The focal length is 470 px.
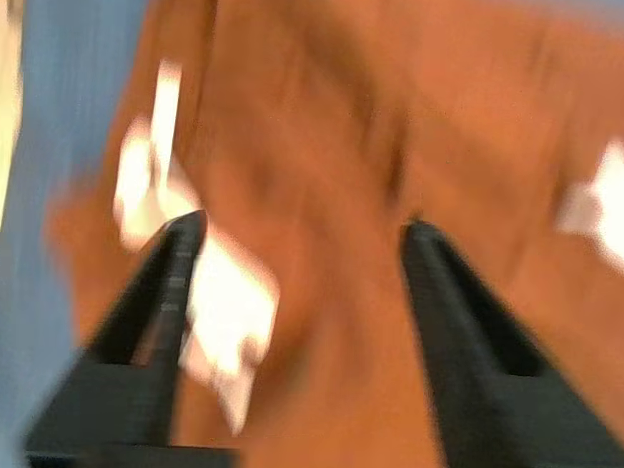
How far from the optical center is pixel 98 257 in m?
0.234

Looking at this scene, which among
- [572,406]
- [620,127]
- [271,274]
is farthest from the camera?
[620,127]

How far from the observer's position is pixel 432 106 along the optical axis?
0.279 metres

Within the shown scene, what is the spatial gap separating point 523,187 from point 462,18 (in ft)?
0.358

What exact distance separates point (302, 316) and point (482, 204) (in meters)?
0.131

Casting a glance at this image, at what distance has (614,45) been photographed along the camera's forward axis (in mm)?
318

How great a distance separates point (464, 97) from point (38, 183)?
253 mm

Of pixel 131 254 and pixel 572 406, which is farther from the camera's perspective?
pixel 131 254

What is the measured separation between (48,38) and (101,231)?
4.92 inches

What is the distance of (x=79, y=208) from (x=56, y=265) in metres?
0.036

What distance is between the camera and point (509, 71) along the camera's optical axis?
11.78 inches

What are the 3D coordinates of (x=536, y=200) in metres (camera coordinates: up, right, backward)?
(0.020, 0.135, -0.297)

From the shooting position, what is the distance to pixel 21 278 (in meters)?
0.249

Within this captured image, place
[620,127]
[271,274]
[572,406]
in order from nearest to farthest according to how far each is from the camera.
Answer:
[572,406] → [271,274] → [620,127]

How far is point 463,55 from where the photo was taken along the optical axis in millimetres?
292

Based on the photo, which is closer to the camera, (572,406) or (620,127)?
(572,406)

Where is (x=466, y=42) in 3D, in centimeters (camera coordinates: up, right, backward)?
(11.6, 9.2, -29.3)

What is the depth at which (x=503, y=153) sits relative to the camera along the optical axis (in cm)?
29.2

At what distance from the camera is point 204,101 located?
0.254 m

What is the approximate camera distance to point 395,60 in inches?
10.75

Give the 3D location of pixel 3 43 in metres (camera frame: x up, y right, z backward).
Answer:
(0.394, -0.637, -0.902)

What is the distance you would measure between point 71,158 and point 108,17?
0.091 metres
